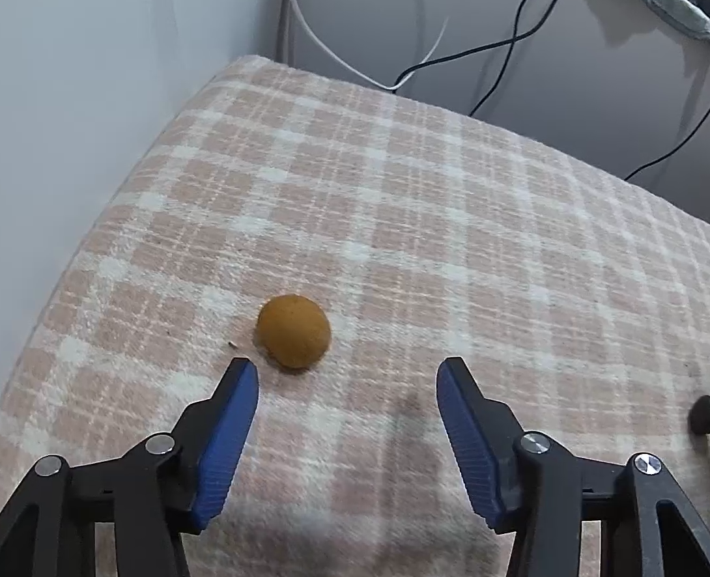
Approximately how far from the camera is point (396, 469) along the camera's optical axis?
0.13 metres

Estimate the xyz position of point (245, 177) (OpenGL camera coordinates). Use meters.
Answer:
(-0.055, 0.056, -0.192)

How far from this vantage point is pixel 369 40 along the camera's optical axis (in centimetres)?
37.9

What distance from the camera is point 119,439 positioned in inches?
4.39

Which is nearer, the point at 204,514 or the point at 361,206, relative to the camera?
the point at 204,514

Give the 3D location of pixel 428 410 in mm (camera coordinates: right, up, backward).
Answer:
(28, -46, -145)

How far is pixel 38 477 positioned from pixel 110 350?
78 millimetres

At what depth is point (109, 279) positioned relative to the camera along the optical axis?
144 millimetres

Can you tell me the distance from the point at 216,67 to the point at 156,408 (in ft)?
0.79

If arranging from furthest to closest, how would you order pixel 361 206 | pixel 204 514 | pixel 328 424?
pixel 361 206, pixel 328 424, pixel 204 514

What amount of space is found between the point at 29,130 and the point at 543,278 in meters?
0.24

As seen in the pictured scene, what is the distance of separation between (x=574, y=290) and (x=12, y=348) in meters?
0.27

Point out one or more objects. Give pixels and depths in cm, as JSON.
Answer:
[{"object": "tan-brown fruit", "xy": [292, 329], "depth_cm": 13.4}]

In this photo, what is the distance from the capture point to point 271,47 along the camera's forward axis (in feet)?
1.23

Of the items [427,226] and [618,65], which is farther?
[618,65]

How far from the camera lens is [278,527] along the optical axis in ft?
0.36

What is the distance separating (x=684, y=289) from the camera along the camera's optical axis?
23.1cm

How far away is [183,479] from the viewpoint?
0.07 meters
